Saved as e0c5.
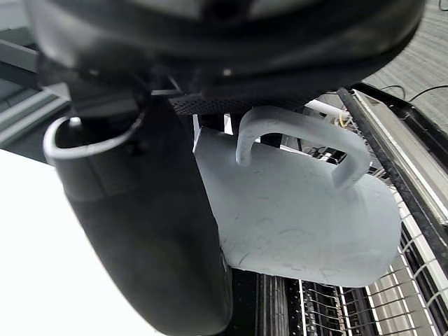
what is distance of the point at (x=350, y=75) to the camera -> 5.4 centimeters
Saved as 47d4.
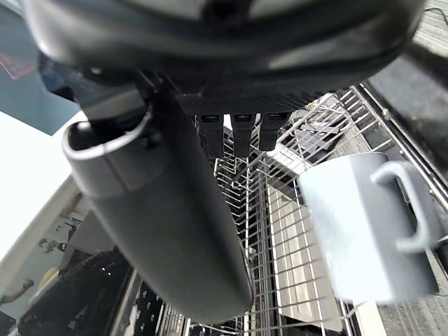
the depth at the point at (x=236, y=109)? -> 8.3 centimeters
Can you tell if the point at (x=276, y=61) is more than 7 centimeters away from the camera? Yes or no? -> no
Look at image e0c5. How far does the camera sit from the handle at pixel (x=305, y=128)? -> 7.3 centimeters
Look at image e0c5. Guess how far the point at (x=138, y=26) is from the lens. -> 4.0 centimeters
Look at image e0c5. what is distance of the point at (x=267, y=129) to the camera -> 7.5 centimeters
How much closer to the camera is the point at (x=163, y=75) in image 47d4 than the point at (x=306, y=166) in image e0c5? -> 4.9 centimeters
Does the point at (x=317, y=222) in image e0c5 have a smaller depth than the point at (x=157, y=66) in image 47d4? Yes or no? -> no
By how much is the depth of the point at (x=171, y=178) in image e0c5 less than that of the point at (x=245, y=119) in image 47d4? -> 7.1 centimeters
